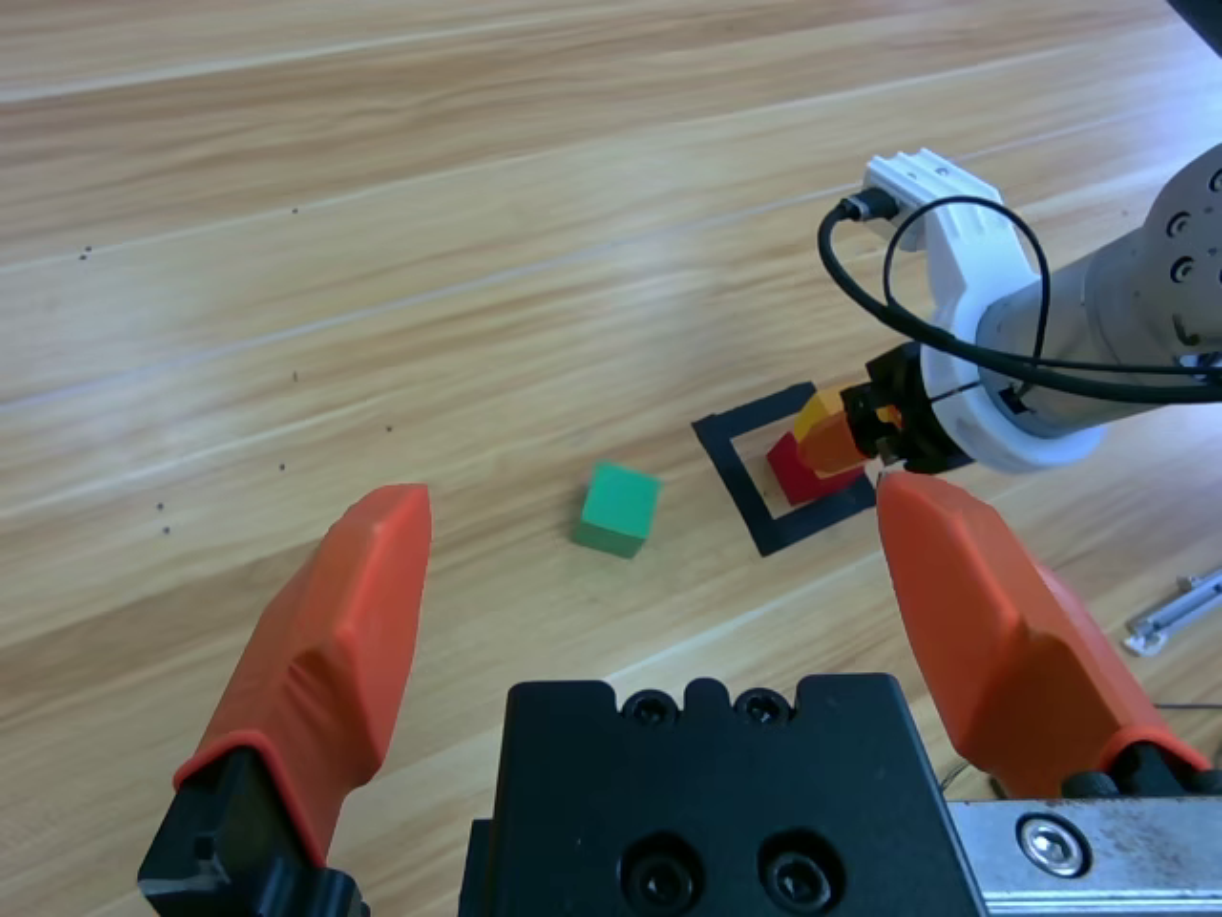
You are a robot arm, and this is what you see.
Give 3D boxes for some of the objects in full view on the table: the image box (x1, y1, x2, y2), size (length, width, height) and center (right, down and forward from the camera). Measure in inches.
- green cube: [573, 462, 661, 558]; [1.7, 1.6, 1.6]; [0.1, 1.3, 18.1] in

